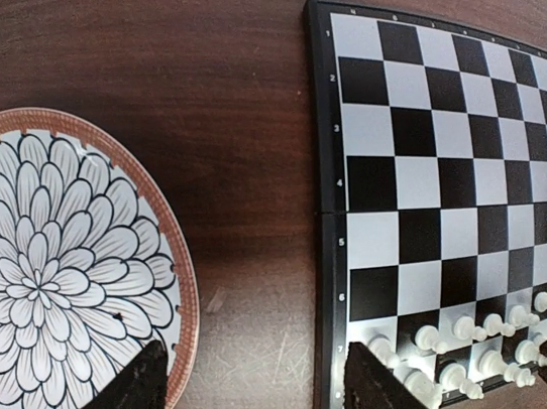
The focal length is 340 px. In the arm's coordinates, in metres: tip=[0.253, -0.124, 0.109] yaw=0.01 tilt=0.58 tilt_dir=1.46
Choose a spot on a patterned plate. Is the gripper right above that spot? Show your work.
Patterned plate: pixel (32, 265)
Going straight down, the gripper lands at: (242, 300)
Gap right in the picture: about -0.131 m
Gap up in the picture: about 0.015 m
Picture right, in the arm's axes = (cos(yaw), sin(yaw)) = (cos(0.01), sin(0.01)) = (1.000, 0.010)
Picture up, in the arm's axes = (-sin(yaw), cos(yaw)) = (-0.010, 1.000)
Move = gap right * picture right + gap up * picture up = -0.131 * (1.000, 0.010) + 0.015 * (-0.010, 1.000) = (-0.131, 0.014) m
Target = tip + move = (0.253, -0.124) + (-0.131, 0.014) = (0.122, -0.110) m
Length of the move = sqrt((-0.131)^2 + 0.014^2) = 0.132 m
Lined up (within 0.02 m)? 0.132 >= 0.02, so no
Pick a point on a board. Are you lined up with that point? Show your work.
Board: pixel (416, 184)
Going straight down, the gripper lands at: (242, 300)
Gap right in the picture: about 0.104 m
Gap up in the picture: about 0.068 m
Picture right, in the arm's axes = (cos(yaw), sin(yaw)) = (cos(0.01), sin(0.01)) = (1.000, 0.010)
Picture up, in the arm's axes = (-sin(yaw), cos(yaw)) = (-0.010, 1.000)
Move = gap right * picture right + gap up * picture up = 0.104 * (1.000, 0.010) + 0.068 * (-0.010, 1.000) = (0.103, 0.069) m
Target = tip + move = (0.253, -0.124) + (0.103, 0.069) = (0.356, -0.055) m
Length of the move = sqrt(0.103^2 + 0.069^2) = 0.124 m
Lined up (within 0.02 m)? 0.124 >= 0.02, so no
